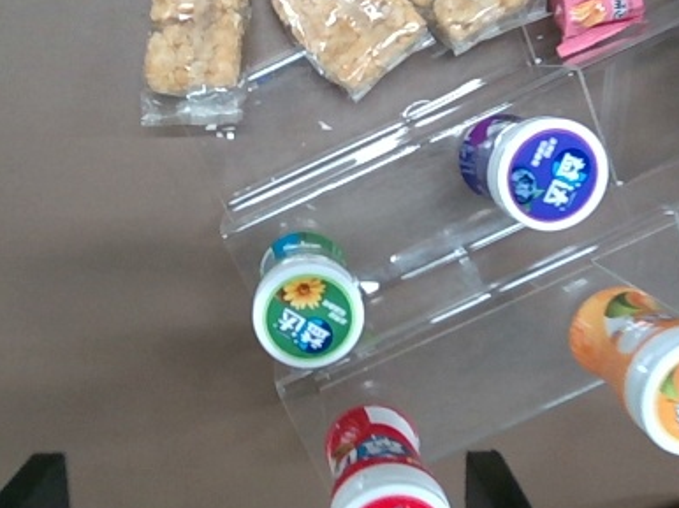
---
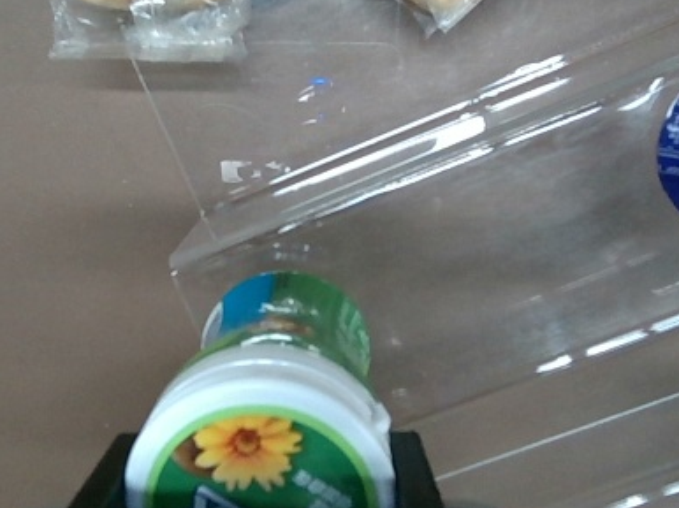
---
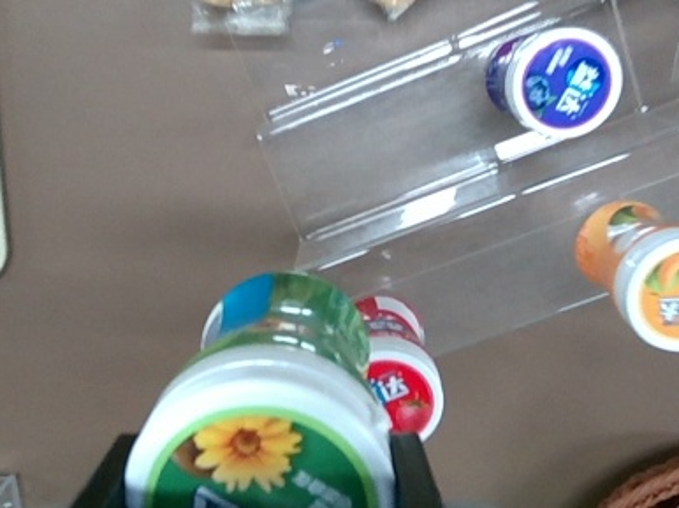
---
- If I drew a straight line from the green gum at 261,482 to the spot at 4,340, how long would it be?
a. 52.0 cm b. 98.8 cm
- a
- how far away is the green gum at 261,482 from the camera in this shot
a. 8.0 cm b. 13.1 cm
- b
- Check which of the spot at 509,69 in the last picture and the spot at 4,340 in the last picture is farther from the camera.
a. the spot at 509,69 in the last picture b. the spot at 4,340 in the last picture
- b
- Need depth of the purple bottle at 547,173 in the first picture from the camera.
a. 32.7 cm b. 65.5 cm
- a
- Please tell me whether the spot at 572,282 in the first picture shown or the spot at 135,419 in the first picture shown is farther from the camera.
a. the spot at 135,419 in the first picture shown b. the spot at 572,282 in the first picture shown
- a
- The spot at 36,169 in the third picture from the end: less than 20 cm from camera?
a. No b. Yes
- a
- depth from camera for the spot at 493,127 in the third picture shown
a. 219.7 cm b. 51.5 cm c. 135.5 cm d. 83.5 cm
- b
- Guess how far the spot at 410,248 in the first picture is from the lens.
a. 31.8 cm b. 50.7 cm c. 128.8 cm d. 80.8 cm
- b
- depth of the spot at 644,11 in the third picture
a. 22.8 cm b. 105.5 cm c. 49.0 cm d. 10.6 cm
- c
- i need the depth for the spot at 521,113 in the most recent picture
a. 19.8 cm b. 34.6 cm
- b
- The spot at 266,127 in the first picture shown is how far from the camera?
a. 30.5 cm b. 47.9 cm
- b
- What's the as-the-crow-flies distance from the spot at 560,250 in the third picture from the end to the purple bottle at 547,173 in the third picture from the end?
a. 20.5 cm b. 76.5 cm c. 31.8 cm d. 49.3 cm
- a
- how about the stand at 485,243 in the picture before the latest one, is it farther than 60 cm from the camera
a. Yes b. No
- b
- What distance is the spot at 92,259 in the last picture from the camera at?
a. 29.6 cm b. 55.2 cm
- b
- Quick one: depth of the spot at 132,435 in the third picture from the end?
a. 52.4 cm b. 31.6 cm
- a
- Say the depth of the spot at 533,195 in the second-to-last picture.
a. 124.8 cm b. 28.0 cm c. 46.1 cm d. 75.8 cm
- b
